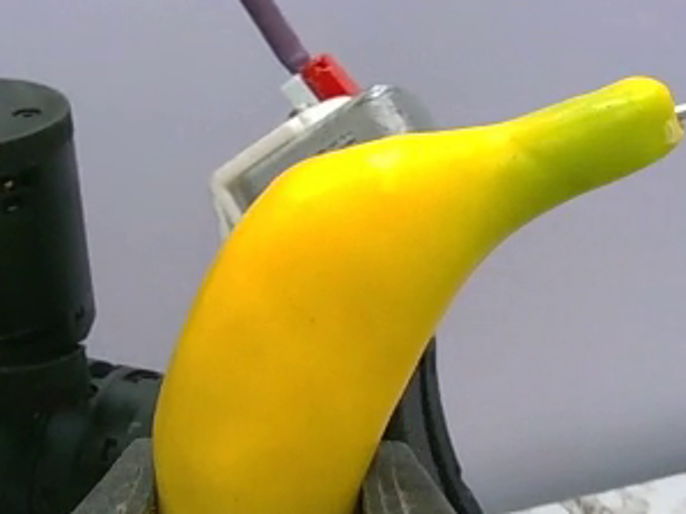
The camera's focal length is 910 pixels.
The point at column 425, row 271 and the point at column 638, row 276 differ in depth, and the closer of them is the point at column 425, row 271.
The point at column 200, row 271 and the point at column 248, row 324 differ in depth, and the closer of them is the point at column 248, row 324.
The point at column 17, row 446 and the point at column 567, row 127 differ in depth, and the closer of them is the point at column 567, row 127.
distance from the point at column 638, row 276 to the point at column 17, row 446 is roughly 0.590 metres
The point at column 645, row 294 is at a depth of 0.726 metres.
The point at column 248, row 324 and the point at column 567, row 127 are 0.052 metres apart.
